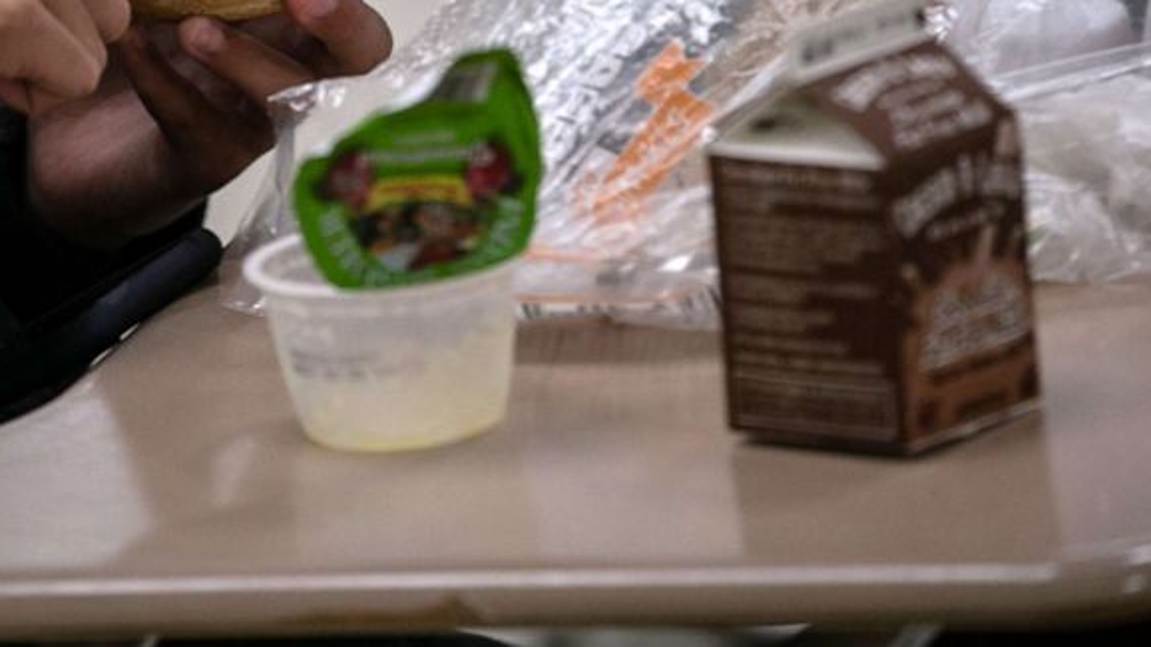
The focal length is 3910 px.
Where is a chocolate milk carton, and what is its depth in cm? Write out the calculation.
Position in the image: (873, 243)
Edge pixels: (869, 8), (881, 450)
Size in the image = √((881 − 869)² + (450 − 8)²) = 442 px
Actual size ≈ 9.7 cm
Depth = focal length × actual size ÷ size in the image = 3910 × 9.7 ÷ 442 = 85.8 cm
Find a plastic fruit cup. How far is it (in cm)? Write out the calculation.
Position in the image: (387, 353)
Edge pixels: (265, 317), (510, 383)
Size in the image = √((510 − 265)² + (383 − 317)²) = 254 px
Actual size ≈ 5.8 cm
Depth = focal length × actual size ÷ size in the image = 3910 × 5.8 ÷ 254 = 89.3 cm
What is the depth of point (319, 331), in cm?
90.3
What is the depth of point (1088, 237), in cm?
95.9
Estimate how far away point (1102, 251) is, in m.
0.960
